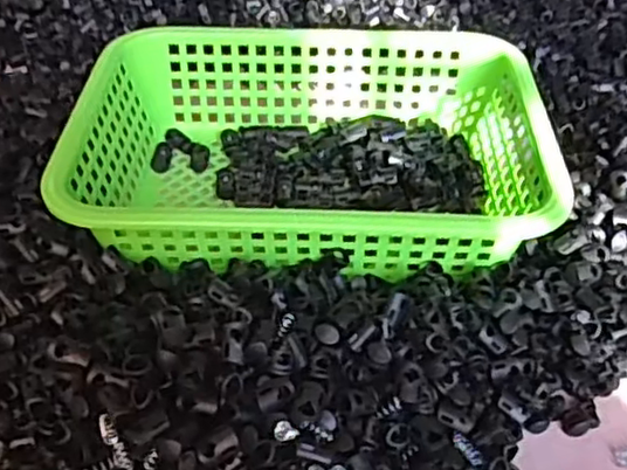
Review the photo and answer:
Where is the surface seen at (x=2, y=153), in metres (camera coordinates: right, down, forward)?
(-0.215, -0.056, 0.510)

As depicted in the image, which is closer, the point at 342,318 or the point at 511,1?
the point at 342,318

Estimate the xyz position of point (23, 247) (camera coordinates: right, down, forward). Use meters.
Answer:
(-0.164, 0.007, 0.418)

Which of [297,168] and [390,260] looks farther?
[297,168]

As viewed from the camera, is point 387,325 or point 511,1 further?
point 511,1

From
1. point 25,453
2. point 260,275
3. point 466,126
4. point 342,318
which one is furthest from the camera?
point 466,126

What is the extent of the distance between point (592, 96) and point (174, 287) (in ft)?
1.31

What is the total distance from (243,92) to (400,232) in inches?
8.62

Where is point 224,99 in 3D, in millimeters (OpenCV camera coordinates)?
(-70, -105, 577)

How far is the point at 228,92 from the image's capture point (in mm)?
574

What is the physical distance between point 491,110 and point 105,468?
0.37 meters

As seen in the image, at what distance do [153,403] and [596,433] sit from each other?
235 mm

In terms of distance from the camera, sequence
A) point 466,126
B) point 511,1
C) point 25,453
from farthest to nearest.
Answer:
1. point 511,1
2. point 466,126
3. point 25,453

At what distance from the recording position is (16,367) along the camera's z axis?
353 mm

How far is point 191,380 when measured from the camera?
34.5 centimetres

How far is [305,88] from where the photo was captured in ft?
1.88

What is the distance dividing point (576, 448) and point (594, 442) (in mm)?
11

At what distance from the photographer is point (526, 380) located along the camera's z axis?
397mm

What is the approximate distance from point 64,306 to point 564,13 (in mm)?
605

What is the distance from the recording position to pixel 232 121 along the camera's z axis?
0.58m

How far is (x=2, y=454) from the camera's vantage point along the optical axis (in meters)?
0.33

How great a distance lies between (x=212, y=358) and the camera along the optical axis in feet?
1.16

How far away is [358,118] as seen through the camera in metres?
0.58
